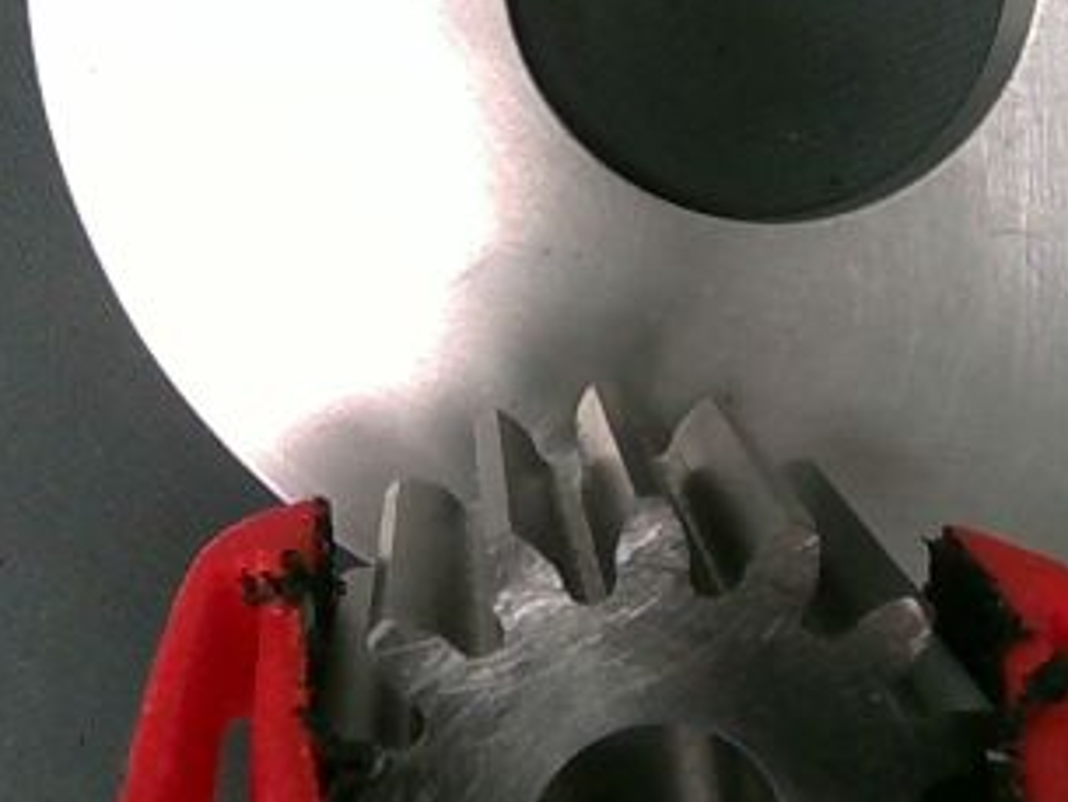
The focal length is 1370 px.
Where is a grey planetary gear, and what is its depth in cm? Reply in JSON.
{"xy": [649, 695], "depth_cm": 8.0}
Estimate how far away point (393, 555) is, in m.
0.087
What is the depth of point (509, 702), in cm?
8.0
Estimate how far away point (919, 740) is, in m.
0.081
